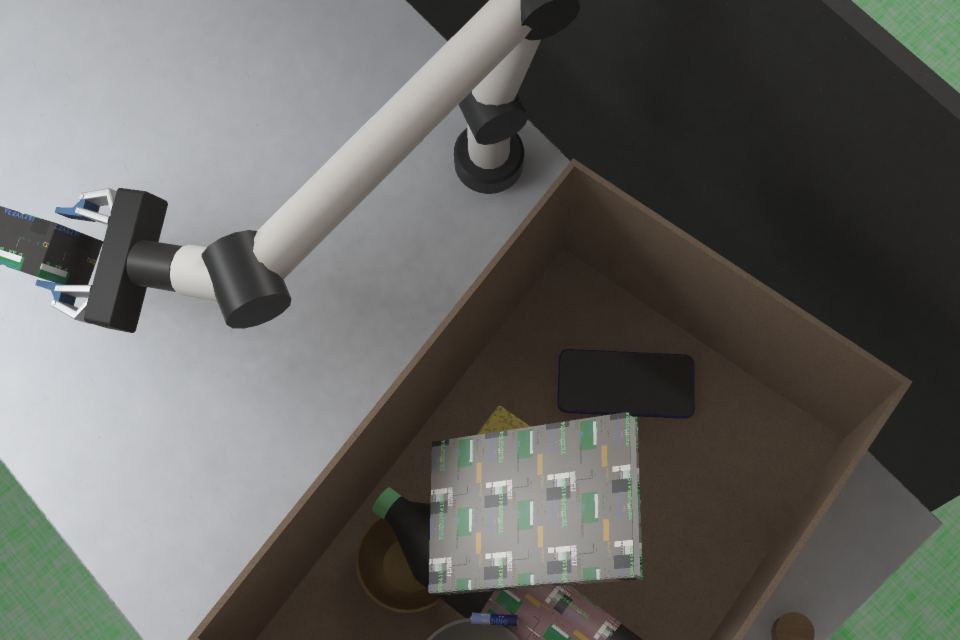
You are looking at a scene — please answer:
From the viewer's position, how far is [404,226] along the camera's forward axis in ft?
5.004

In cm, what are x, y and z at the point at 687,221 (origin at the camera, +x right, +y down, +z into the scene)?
(27.8, -13.2, 171.4)

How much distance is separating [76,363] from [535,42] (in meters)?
0.643

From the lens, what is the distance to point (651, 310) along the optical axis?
148.4 centimetres

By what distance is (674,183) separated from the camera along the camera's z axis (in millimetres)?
1666

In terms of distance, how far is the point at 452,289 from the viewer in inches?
58.98

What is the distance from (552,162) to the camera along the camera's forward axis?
1552 mm

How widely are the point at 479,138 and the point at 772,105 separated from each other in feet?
1.031

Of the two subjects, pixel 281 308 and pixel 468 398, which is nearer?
pixel 281 308

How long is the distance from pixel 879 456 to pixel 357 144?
91.7cm

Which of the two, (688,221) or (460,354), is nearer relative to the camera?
(460,354)

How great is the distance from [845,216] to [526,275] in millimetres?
351

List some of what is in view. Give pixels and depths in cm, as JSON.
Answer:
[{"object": "book", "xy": [536, 507], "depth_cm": 119.2}, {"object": "phone", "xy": [626, 383], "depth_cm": 144.7}]

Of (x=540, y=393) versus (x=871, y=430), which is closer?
(x=871, y=430)

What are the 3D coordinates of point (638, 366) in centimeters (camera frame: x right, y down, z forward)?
(18.0, 5.3, 145.3)

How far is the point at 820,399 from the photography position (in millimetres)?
1386

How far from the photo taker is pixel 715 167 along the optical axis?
154.3 cm

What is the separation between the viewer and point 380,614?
1371 mm
